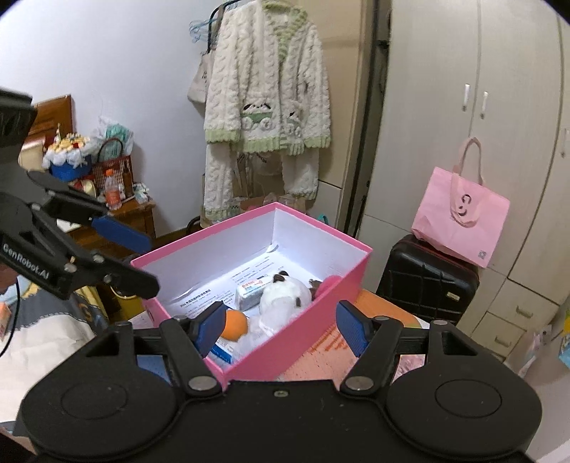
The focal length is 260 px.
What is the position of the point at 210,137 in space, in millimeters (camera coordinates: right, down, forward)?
(-250, -390, 872)

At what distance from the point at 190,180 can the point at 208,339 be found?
162.2 centimetres

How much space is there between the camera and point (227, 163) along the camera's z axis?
1015 mm

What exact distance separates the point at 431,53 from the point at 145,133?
1416 mm

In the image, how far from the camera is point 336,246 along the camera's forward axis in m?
0.435

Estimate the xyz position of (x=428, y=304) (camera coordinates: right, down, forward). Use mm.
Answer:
(528, 206, 829)

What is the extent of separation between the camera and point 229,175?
1045mm

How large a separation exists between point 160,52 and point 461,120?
4.739 feet

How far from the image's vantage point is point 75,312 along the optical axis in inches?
25.88

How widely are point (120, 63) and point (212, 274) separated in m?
1.278

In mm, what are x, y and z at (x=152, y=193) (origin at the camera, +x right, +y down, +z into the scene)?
(-759, -315, 1425)

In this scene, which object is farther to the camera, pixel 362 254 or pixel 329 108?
pixel 329 108

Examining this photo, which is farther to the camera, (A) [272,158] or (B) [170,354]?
(A) [272,158]

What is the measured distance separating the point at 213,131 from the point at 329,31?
0.778 m

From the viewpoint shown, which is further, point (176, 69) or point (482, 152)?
point (176, 69)

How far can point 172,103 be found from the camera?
1.243 m

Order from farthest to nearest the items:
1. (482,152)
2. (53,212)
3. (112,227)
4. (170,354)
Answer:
(482,152) → (112,227) → (53,212) → (170,354)

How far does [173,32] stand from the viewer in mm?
992

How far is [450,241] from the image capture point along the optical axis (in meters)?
0.782

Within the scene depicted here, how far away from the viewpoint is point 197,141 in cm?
147.7

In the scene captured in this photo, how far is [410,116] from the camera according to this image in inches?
32.79

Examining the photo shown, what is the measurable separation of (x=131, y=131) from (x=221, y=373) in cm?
131.2

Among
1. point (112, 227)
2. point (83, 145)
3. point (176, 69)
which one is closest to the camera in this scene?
point (112, 227)
